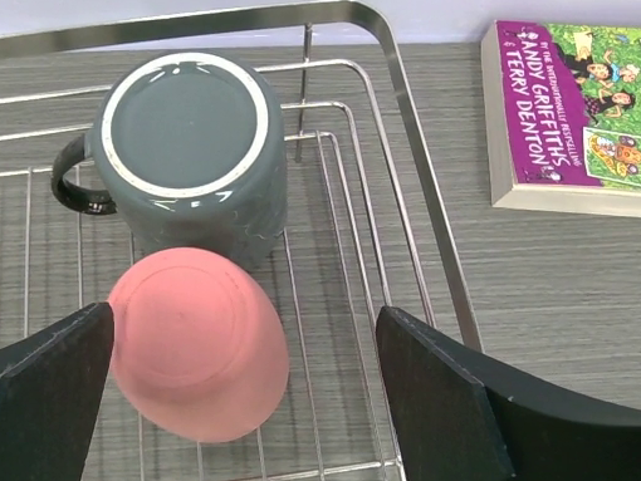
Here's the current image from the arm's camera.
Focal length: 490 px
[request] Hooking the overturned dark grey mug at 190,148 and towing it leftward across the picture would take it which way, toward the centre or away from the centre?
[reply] away from the centre
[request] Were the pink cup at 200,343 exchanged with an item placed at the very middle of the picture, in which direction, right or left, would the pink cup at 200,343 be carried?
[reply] right
